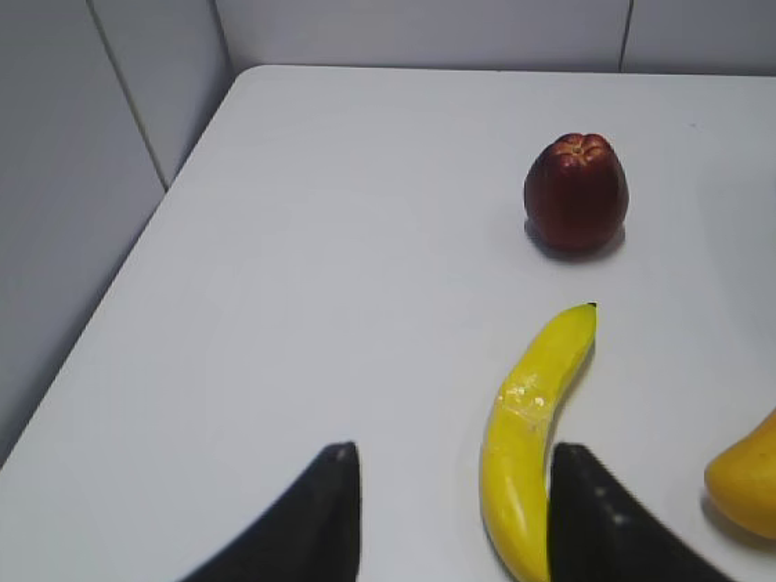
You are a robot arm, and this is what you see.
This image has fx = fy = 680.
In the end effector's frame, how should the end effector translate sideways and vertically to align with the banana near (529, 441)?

Right: 5 cm / down: 13 cm.

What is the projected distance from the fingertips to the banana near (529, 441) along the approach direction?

22 cm.

